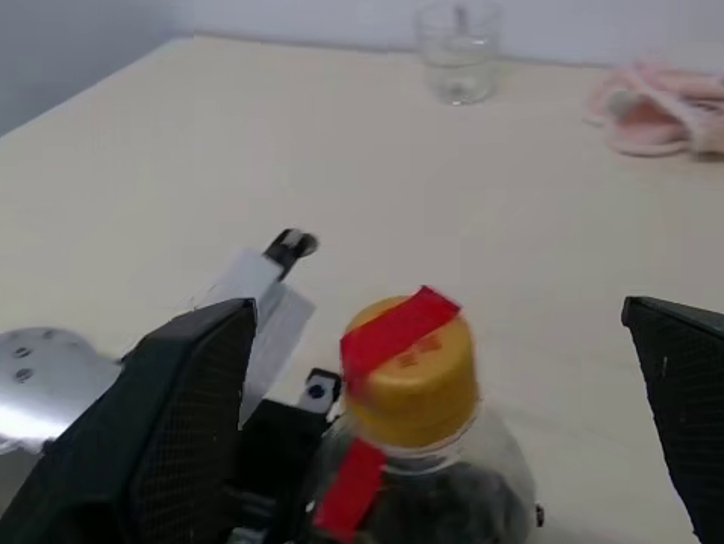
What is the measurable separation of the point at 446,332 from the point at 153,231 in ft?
1.374

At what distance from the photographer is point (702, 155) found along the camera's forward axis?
466 millimetres

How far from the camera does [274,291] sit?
6.99 inches

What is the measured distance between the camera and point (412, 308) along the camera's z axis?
0.437 feet

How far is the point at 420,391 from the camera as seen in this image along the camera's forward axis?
0.120m

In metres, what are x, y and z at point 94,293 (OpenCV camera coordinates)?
(-0.199, 0.016, 0.448)

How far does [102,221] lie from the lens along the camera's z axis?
519 millimetres

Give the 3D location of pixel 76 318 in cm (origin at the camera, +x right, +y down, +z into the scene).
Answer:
(-20.3, 3.3, 42.9)

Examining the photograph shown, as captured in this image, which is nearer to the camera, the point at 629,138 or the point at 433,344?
the point at 433,344

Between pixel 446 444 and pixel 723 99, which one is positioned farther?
pixel 723 99

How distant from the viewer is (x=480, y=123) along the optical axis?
0.555 meters

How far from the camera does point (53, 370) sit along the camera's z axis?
19.1 centimetres

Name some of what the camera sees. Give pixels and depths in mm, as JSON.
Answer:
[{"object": "bottle", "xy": [426, 505], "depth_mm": 146}, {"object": "yellow cap", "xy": [409, 368], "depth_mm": 121}]

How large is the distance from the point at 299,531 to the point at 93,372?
85 millimetres

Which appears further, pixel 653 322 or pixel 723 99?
pixel 723 99

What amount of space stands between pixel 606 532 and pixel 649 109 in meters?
0.356

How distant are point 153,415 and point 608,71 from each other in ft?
2.067

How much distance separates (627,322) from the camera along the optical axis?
4.09 inches
